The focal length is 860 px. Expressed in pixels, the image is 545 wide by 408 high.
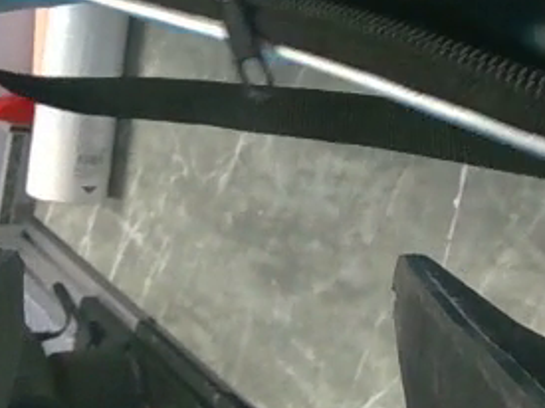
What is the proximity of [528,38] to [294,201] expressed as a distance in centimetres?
40.8

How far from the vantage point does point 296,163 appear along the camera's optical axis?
0.513m

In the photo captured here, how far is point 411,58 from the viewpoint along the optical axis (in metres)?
0.121

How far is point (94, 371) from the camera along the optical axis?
61.8 cm

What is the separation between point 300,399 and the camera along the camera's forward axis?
0.511 m

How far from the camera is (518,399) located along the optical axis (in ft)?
0.276

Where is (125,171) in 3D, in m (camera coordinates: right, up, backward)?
(-0.118, 0.027, -0.684)

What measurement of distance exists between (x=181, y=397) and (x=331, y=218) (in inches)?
7.53

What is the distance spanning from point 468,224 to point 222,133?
21.5 cm

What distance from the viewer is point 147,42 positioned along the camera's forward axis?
25.86 inches

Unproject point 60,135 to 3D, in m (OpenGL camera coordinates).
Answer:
(-0.164, 0.053, -0.656)

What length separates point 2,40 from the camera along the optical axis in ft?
2.663

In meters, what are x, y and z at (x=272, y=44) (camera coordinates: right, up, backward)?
(0.000, 0.028, -0.147)

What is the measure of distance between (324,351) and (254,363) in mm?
70

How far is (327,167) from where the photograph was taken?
49.0 centimetres

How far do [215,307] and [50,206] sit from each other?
0.292 m

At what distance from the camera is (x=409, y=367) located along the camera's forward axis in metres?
0.135

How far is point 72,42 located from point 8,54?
0.599 feet
